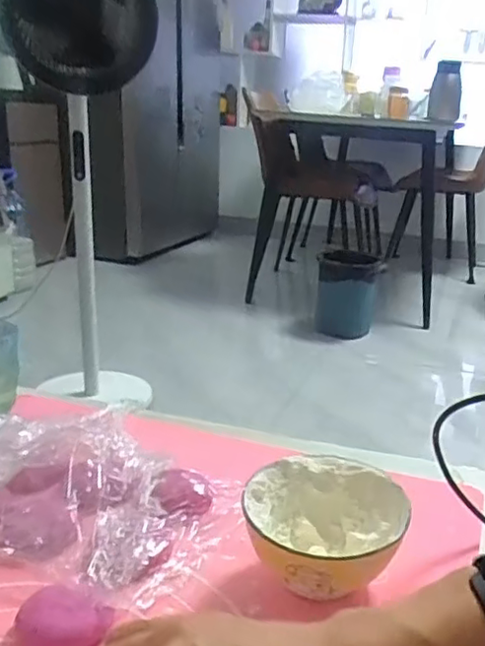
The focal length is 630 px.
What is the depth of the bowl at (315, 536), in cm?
44.3
